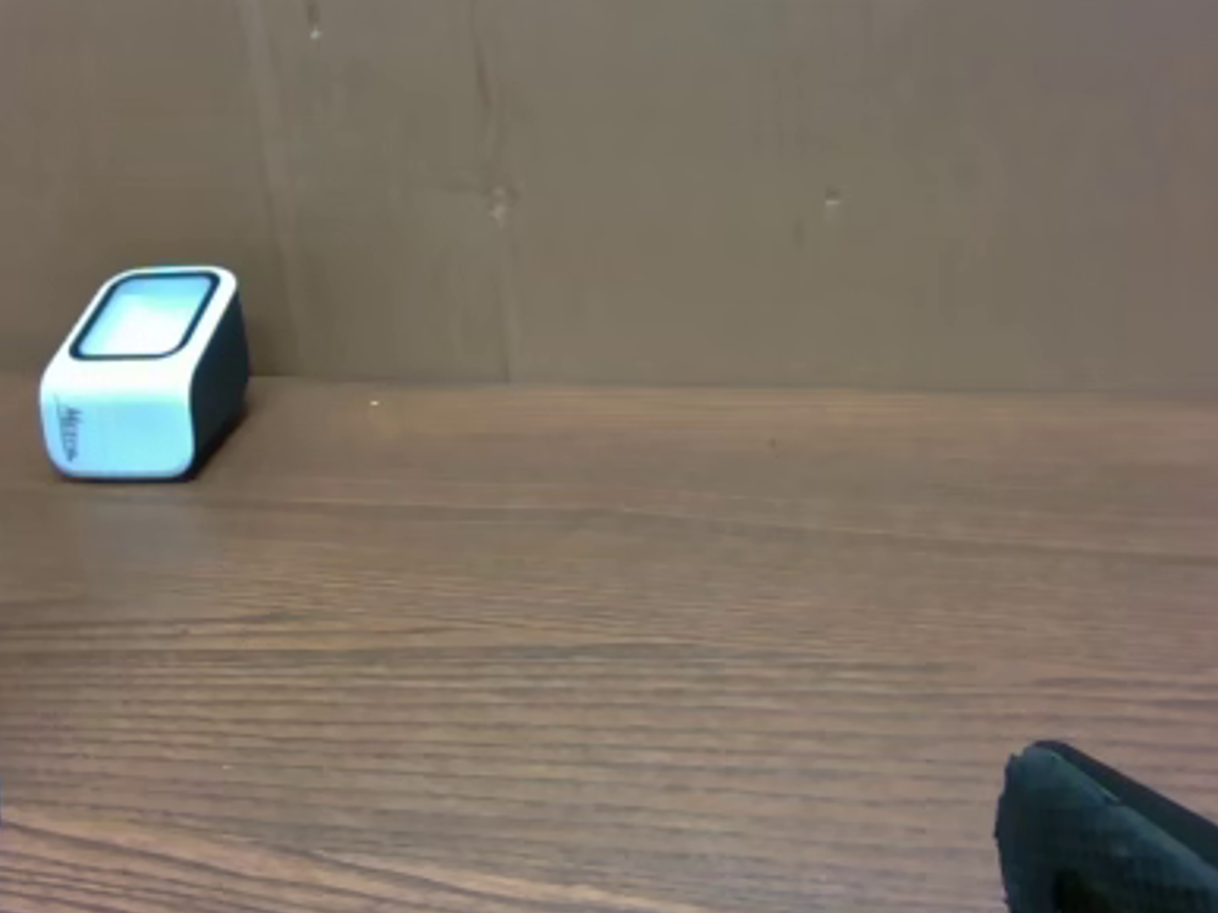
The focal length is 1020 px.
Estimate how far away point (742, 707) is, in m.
0.369
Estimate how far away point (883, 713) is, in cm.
36.0
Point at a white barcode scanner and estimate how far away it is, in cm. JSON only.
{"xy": [152, 368], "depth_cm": 55.2}
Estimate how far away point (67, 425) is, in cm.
55.9
